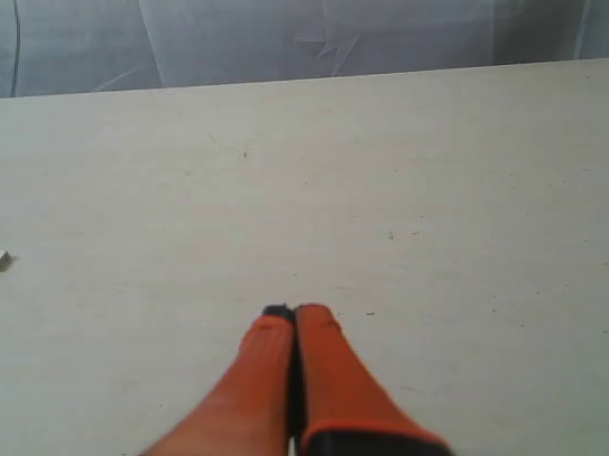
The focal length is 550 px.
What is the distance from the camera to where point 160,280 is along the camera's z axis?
399 millimetres

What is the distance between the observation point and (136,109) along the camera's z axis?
0.642 metres

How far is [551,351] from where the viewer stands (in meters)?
0.327

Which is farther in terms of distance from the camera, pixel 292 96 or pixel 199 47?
pixel 199 47

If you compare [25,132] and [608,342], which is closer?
[608,342]

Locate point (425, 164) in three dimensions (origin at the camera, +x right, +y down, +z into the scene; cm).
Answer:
(10.9, -5.8, 49.6)

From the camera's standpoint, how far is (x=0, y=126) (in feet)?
2.072

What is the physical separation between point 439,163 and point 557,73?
0.242 meters

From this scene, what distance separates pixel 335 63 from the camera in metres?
0.782

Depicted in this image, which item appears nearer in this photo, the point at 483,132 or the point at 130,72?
the point at 483,132

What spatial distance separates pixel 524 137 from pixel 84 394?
42.6 centimetres

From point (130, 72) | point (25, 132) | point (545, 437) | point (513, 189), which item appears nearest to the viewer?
point (545, 437)

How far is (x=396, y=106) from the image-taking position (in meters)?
0.593

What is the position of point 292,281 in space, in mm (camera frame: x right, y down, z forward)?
(-9, 37, 388)

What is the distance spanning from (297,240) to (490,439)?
19.4 cm

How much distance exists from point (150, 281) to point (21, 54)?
60.9 cm

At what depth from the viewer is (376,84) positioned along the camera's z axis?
646 millimetres

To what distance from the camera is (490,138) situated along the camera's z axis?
52.4cm

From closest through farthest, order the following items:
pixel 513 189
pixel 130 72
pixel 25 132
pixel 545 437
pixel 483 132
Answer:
pixel 545 437
pixel 513 189
pixel 483 132
pixel 25 132
pixel 130 72

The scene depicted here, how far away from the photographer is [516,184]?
461 millimetres

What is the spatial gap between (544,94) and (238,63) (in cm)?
42.0

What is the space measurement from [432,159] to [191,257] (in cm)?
23.5

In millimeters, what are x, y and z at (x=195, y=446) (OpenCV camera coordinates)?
(-13, 26, 68)
